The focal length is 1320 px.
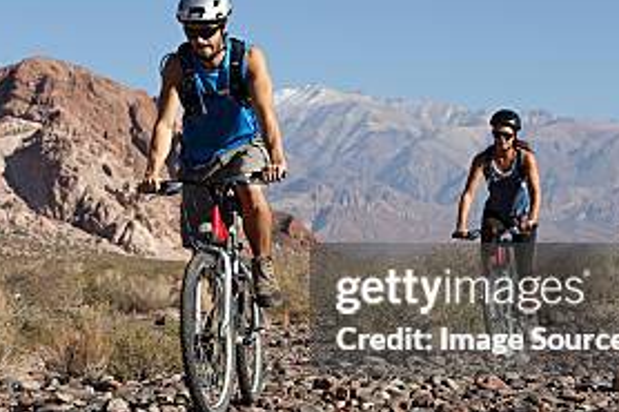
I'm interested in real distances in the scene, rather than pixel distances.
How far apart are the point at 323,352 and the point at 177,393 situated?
340cm

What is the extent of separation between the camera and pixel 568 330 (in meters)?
15.4

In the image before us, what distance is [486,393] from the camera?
10.8 meters

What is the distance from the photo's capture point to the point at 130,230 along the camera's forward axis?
255 feet

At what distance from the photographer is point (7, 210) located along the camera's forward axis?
7576 centimetres

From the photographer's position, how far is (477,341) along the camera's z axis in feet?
46.7

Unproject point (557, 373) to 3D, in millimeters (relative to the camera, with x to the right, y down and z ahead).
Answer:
(2243, 1513, 12301)

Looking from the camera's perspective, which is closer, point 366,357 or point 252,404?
point 252,404

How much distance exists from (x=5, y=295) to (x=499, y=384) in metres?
10.1

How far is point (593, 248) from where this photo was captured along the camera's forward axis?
1855cm

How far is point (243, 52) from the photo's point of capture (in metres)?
8.83

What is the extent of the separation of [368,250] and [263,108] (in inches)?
392

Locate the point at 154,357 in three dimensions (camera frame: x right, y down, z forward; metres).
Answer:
(-1.40, 1.37, 11.89)

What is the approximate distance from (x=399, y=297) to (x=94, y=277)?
1103cm

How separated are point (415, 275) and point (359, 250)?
83 cm

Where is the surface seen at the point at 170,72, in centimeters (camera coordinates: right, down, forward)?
(-94, -90, 886)

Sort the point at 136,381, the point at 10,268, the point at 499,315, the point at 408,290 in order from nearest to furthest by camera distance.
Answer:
the point at 136,381 → the point at 499,315 → the point at 408,290 → the point at 10,268

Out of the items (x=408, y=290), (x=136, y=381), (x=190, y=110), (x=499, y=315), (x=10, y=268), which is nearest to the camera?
(x=190, y=110)

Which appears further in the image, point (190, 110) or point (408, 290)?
point (408, 290)

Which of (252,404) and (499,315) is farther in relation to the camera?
(499,315)

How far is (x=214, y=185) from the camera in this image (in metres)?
9.07

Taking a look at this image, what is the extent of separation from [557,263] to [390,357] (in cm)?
460

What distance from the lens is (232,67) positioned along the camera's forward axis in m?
8.78
